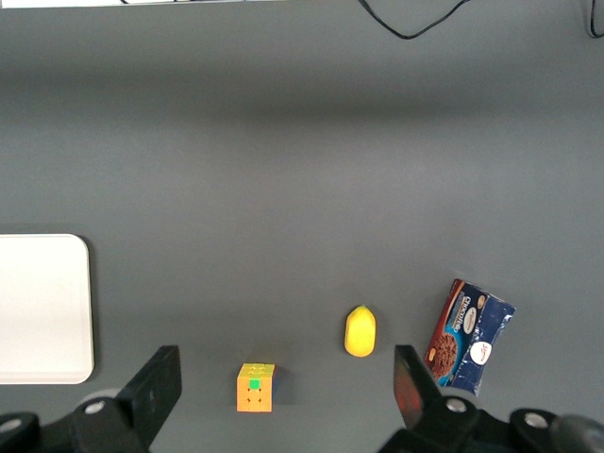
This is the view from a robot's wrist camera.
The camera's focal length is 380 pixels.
**Question:** Estimate the camera's range to pixel column 349, row 381. Measure in cm. Just the number.
**Answer:** 62.9

**Question:** does the camera sit more than 130 centimetres from pixel column 177, row 181
Write 1 for yes and 0 for no.
**Answer:** 0

**Question:** Compute the norm of the vector from pixel column 384, row 76 to pixel column 177, row 181. Measure in cm. Just the number.
**Answer:** 37.3

**Question:** What is the distance between the camera and pixel column 276, row 434, in cm? Just the number.
**Answer:** 63.8

**Question:** From where this photo was taken, how far away is pixel column 192, row 234, in cm? Just the number.
**Answer:** 62.0

**Question:** So how far away from us is pixel column 370, row 126 in this picture, in cm? Just the number.
**Answer:** 59.9

**Question:** distance camera pixel column 186, row 370
Measure in cm. Just the number.
**Answer:** 64.8

**Question:** Determine whether pixel column 384, row 76 is positioned at a distance of less than 30 centimetres from the camera. Write 1 for yes and 0 for no.
**Answer:** 0

